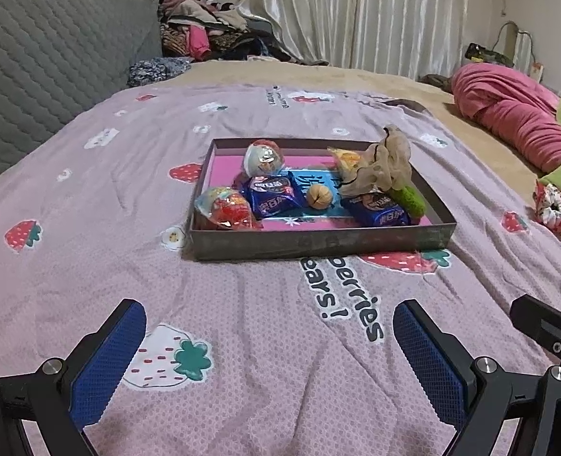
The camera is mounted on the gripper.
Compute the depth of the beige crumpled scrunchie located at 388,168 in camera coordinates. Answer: 30.9 centimeters
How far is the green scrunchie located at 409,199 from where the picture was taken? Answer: 32.8 centimeters
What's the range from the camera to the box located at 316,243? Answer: 30.0 centimeters
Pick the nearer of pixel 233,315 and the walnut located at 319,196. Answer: pixel 233,315
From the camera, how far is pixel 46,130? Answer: 56.8 centimeters
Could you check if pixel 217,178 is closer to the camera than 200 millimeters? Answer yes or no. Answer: no
